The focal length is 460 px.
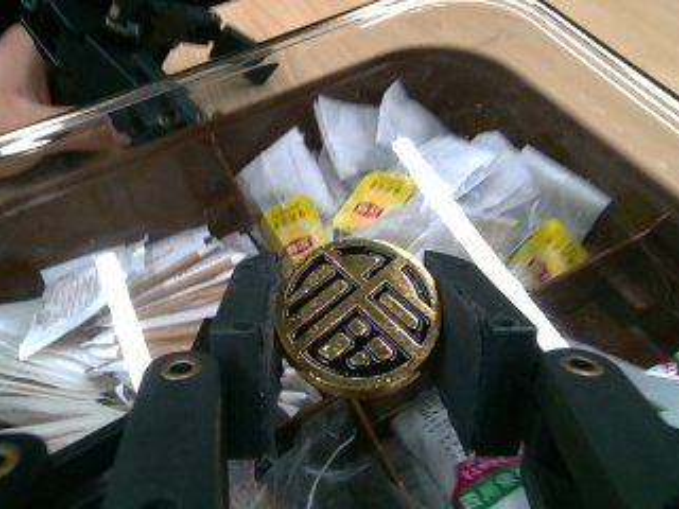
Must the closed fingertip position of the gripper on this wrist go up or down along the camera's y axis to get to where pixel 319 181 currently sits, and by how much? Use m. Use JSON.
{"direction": "up", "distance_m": 0.038}

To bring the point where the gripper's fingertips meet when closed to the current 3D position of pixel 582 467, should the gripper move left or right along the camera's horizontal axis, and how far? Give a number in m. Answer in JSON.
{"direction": "right", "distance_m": 0.027}

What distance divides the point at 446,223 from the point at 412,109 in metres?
0.080

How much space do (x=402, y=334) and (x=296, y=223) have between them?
112mm

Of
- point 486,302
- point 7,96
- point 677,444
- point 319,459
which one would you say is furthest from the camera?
point 7,96

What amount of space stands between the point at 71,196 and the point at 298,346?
0.505 feet

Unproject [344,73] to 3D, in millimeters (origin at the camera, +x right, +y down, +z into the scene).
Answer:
(2, -83, 212)

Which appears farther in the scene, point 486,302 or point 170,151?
point 170,151

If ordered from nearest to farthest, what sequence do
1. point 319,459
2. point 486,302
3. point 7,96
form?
point 486,302, point 319,459, point 7,96

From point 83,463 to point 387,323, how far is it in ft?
0.179

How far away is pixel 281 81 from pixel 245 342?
27.1 centimetres

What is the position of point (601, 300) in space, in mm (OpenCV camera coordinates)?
(107, 19, 195)

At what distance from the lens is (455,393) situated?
82 millimetres

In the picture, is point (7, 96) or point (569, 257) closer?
point (569, 257)

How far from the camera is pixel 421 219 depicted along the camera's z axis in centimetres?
16.8

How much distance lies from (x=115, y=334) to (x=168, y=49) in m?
0.173

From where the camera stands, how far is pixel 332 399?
13.7cm

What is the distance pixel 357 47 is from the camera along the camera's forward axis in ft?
1.081

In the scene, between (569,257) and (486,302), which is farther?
(569,257)

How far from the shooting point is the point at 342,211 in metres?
0.193

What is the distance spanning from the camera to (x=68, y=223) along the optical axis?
7.80 inches

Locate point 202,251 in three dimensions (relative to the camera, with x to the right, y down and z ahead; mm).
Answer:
(-57, -1, 190)

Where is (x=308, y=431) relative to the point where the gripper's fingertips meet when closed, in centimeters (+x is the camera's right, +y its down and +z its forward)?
(-1.1, 4.5, 2.0)

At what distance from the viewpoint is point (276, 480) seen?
0.410 ft

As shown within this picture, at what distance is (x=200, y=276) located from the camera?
18.1 cm

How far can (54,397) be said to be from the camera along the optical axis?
0.141 meters

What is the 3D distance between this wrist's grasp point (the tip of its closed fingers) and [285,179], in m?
0.098
